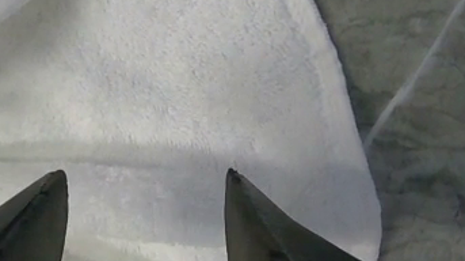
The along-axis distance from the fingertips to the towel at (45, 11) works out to 0.092m.
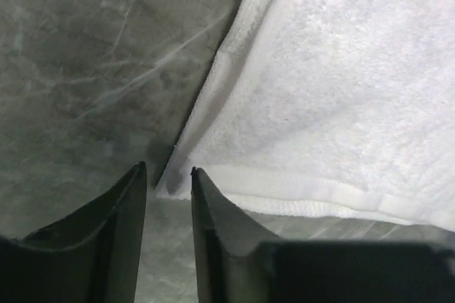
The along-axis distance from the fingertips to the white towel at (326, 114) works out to 0.045m.
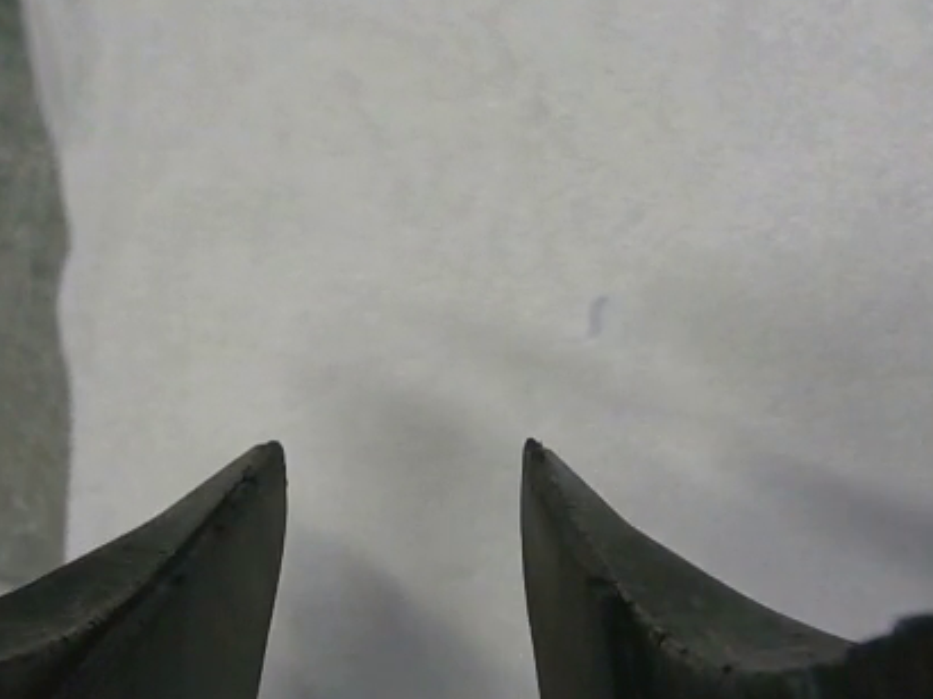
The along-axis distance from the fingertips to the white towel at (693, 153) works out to 0.078m.
